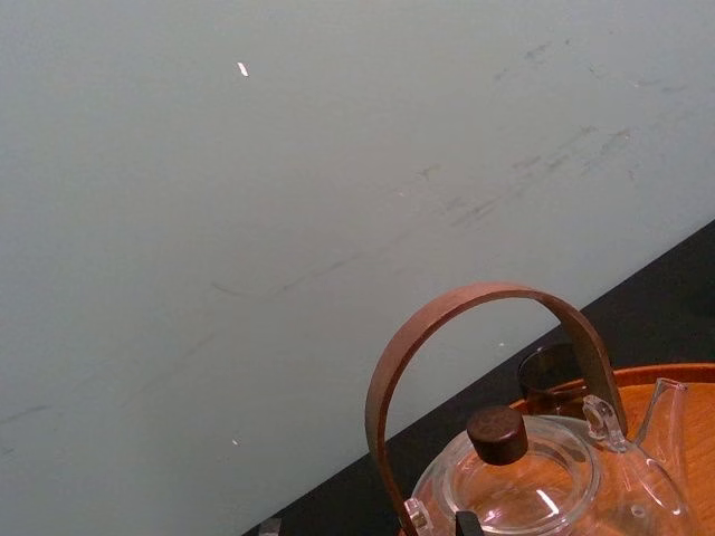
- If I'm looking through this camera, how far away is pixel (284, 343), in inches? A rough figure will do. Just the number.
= 15
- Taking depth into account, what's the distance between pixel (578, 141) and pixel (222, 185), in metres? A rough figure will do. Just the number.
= 0.36
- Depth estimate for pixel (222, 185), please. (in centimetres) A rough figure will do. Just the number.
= 35
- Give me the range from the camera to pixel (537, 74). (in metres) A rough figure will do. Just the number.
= 0.43
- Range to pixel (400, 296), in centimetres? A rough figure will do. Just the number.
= 41
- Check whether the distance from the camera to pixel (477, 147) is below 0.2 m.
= no
